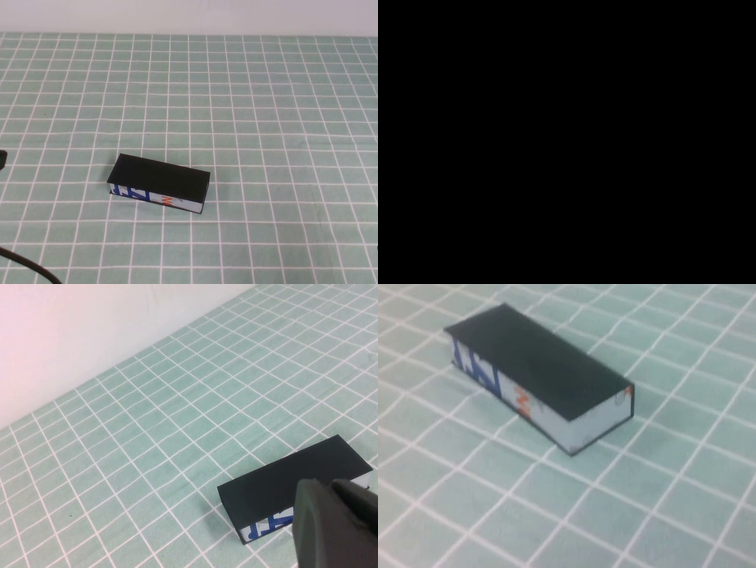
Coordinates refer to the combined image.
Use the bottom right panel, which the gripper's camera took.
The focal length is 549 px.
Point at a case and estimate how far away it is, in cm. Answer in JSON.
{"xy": [540, 365], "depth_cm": 45.0}
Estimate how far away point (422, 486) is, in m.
0.40
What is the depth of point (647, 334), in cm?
55.6
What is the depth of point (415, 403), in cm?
46.6
